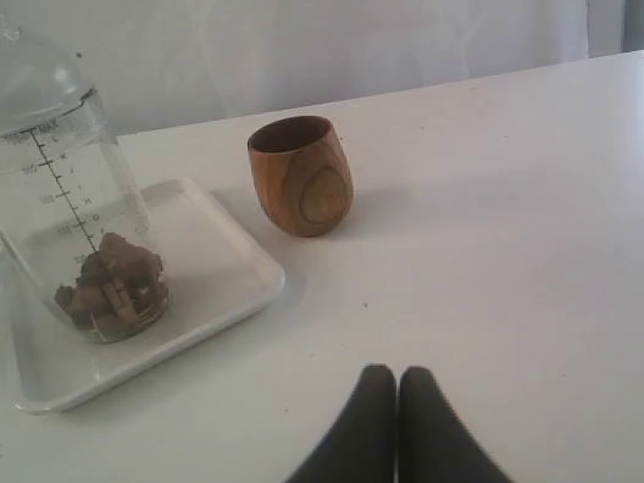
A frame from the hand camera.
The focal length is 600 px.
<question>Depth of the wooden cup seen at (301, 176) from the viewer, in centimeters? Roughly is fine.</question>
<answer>The wooden cup seen at (301, 176) lies at roughly 47 cm from the camera.</answer>
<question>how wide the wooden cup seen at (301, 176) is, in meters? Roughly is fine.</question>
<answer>To grasp the wooden cup seen at (301, 176), the gripper must open about 0.08 m.</answer>
